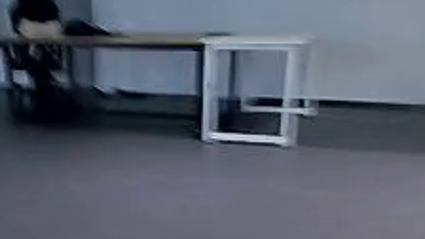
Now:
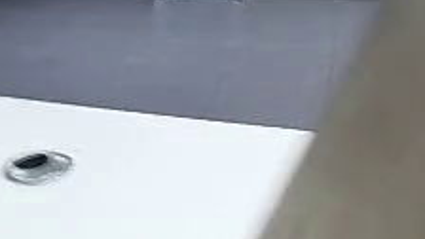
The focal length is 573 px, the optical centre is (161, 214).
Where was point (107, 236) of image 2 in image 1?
out of view
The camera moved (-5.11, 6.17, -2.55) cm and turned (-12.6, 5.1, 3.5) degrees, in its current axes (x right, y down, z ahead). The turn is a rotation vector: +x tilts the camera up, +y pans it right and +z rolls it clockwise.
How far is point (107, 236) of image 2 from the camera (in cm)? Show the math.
Match in image 1: out of view, so can't triangulate
Depth by eye ~ 34.5 cm
